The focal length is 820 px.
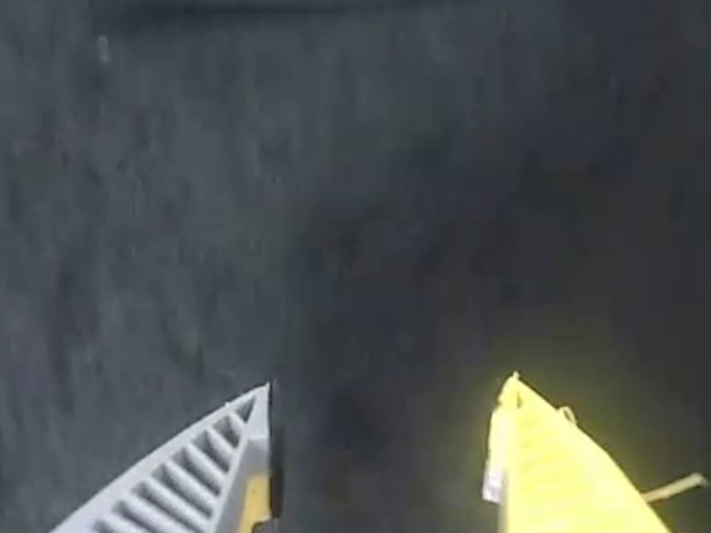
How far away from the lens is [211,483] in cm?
10.5

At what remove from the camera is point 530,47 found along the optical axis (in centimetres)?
12.8

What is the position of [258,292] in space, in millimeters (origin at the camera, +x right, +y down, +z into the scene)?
(-16, 4, 132)

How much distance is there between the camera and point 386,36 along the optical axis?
0.421 feet

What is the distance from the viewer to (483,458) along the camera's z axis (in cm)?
13.5

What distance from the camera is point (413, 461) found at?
135mm

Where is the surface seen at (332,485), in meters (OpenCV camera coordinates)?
(-0.004, 0.037, 0.136)

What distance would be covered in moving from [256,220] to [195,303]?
0.055 feet

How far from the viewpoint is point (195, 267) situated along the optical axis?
13.2 cm

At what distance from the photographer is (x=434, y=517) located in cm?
13.6

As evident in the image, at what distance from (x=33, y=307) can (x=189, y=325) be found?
0.03m

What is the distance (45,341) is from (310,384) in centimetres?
4.3

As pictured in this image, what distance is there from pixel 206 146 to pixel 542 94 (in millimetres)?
53

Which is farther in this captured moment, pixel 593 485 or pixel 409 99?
pixel 409 99

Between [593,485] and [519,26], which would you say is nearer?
[593,485]

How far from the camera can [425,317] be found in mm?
133

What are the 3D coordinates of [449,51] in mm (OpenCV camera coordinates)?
(15, -33, 128)

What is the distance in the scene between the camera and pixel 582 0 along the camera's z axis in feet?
0.42

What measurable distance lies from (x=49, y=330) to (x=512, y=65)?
8.5 cm

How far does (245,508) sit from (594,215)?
0.232ft
